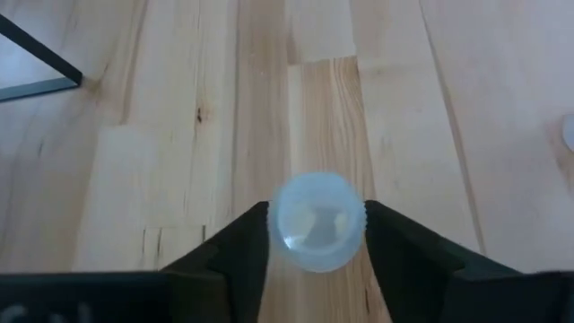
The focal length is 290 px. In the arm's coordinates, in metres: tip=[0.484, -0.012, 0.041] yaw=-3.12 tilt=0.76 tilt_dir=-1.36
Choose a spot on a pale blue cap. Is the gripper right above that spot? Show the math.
Pale blue cap: pixel (317, 222)
Going straight down, the gripper lands at: (316, 216)
Offset right in the image ≈ 0.002 m
Offset up in the image ≈ -0.006 m
Image right, in the arm's axes = (cos(yaw), sin(yaw)) = (cos(-3.12), sin(-3.12)) = (-1.000, -0.022)
Image up, in the arm's axes = (-sin(yaw), cos(yaw)) = (0.022, -1.000)
Move = offset right * image right + offset up * image up = 0.002 * (-1.000, -0.022) + (-0.006) * (0.022, -1.000) = (-0.002, 0.006) m
Goal = tip + move = (0.484, -0.012) + (-0.002, 0.006) = (0.482, -0.006) m
Length of the move = sqrt((-0.002)^2 + 0.006^2) = 0.006 m
Lined up (within 0.02 m)? 0.006 < 0.02, so yes
